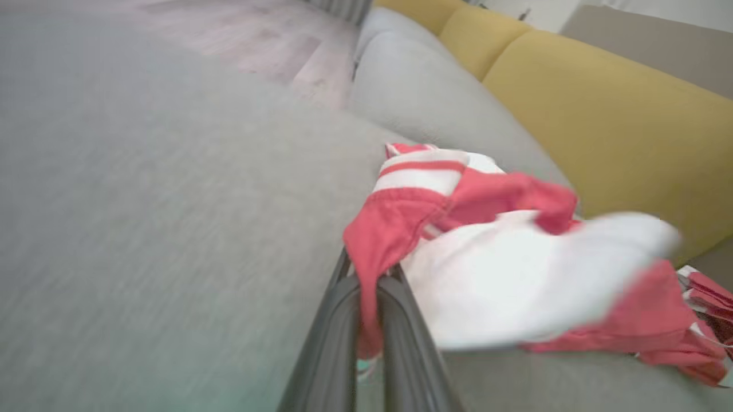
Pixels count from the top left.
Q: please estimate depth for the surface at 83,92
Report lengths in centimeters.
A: 16.5 centimeters.
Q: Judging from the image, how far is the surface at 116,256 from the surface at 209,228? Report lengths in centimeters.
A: 3.7 centimeters.
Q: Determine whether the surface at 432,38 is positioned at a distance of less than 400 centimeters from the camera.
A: Yes.
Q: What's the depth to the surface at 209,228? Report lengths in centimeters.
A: 13.4 centimeters.
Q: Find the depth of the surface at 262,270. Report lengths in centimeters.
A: 13.1 centimeters.
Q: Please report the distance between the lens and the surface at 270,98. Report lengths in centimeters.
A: 26.1 centimeters.
